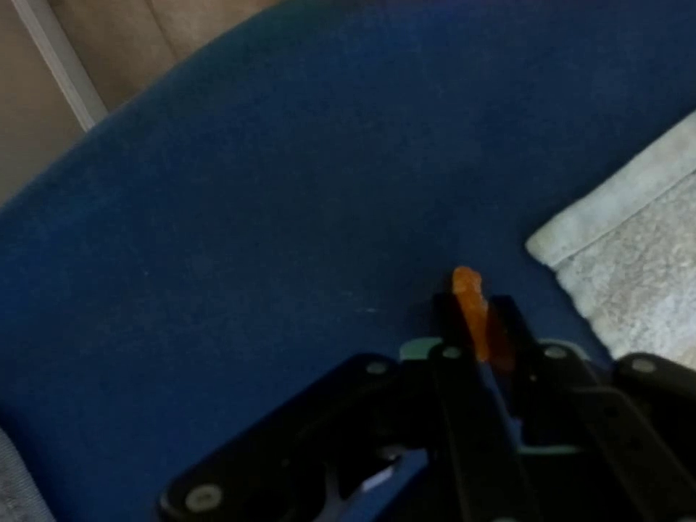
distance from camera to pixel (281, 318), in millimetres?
191 millimetres
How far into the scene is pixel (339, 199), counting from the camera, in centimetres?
18.1 centimetres
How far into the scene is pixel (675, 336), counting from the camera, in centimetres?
16.9 centimetres
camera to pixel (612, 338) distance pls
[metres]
0.172 metres
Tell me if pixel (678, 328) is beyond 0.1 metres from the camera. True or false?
true
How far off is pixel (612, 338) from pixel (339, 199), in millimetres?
103 millimetres
